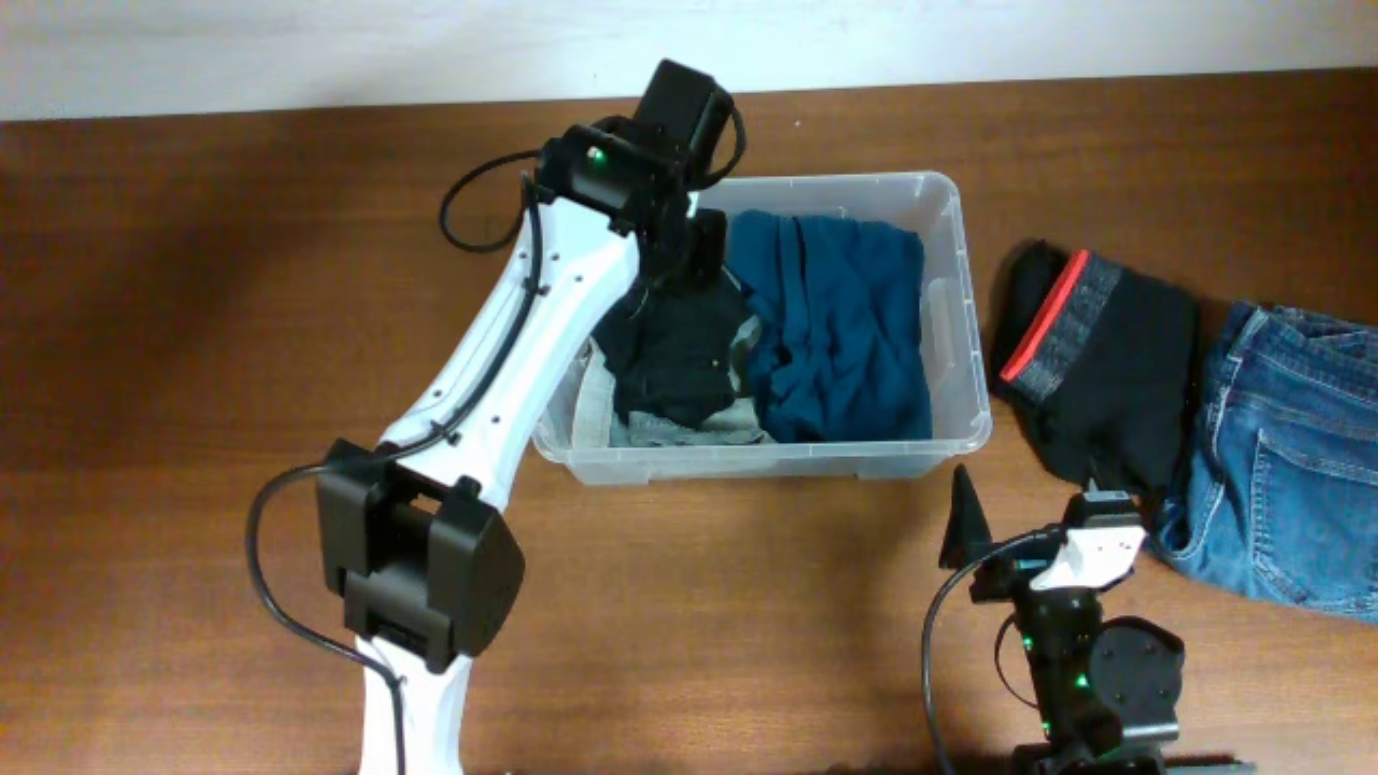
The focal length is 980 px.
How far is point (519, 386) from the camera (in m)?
0.51
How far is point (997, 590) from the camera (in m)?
0.73
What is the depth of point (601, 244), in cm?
53.8
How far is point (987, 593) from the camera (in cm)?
73.0
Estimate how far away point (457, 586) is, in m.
0.49
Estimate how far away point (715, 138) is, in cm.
65.6
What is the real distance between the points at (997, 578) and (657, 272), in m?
0.33
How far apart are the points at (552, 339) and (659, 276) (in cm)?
21.2
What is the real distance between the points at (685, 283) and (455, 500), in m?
0.32
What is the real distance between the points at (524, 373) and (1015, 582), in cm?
40.8
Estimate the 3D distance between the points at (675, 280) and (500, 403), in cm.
26.8
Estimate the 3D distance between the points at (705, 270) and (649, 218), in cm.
17.4
